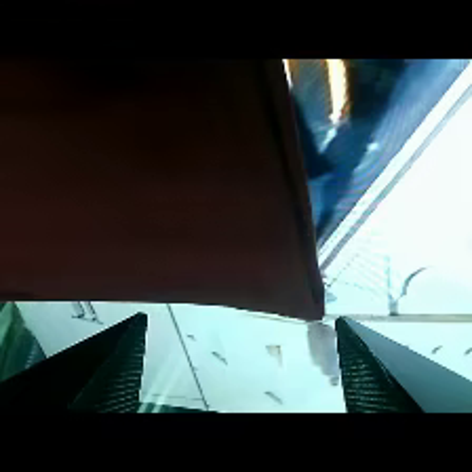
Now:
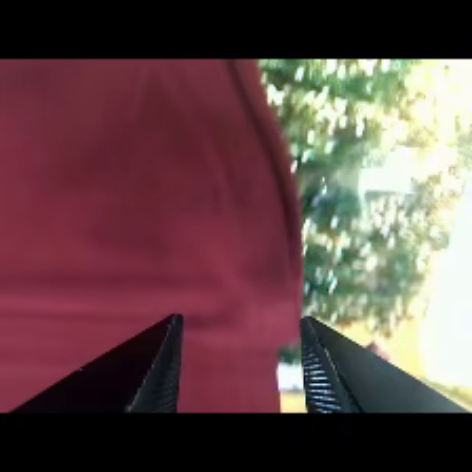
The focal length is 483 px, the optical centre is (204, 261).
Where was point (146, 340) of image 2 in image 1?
on the gripper
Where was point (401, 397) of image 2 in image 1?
on the gripper
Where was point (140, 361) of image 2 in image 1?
on the gripper
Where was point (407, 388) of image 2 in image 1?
on the gripper
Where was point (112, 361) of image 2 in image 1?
on the gripper
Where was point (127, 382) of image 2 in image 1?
on the gripper
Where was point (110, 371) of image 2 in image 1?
on the gripper
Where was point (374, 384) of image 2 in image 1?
on the gripper
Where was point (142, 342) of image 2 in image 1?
on the gripper
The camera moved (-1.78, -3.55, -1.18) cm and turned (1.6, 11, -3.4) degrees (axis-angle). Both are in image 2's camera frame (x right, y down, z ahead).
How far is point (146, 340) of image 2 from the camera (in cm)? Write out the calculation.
Same point in image 1: it moves with the camera, so can't triangulate
Depth by eye: about 14.1 cm
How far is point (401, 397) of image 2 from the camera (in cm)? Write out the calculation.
Same point in image 1: it moves with the camera, so can't triangulate
Depth by eye: about 11.0 cm
